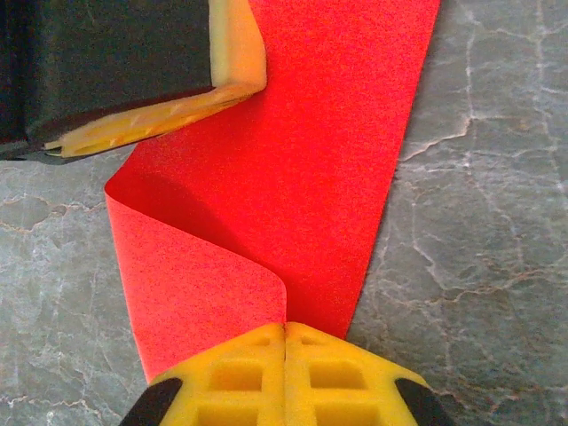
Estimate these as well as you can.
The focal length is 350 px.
From the viewpoint of this photo, the spot at (495, 66) is 0.083 m away.
The scene depth at the spot at (239, 136) is 0.108 m.
The spot at (93, 358) lies at roughly 0.132 m from the camera.
Between the spot at (172, 137) and the spot at (65, 18), the one more in the foreground is the spot at (65, 18).
From the lens, the spot at (342, 264) is about 0.091 m away.
Looking through the camera, the spot at (25, 81) is about 0.063 m away.
